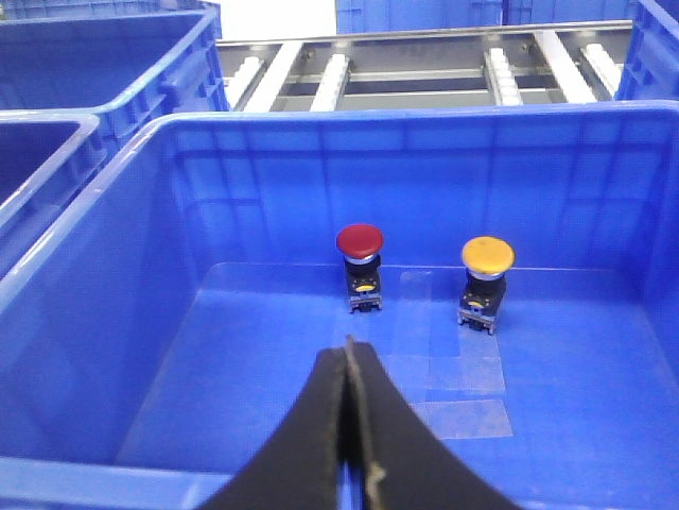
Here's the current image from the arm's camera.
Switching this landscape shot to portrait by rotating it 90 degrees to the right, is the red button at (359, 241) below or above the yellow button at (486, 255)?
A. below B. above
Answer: B. above
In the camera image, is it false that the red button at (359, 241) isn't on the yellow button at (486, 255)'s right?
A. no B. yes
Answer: A. no
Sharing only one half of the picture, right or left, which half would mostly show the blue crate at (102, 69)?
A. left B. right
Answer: A. left
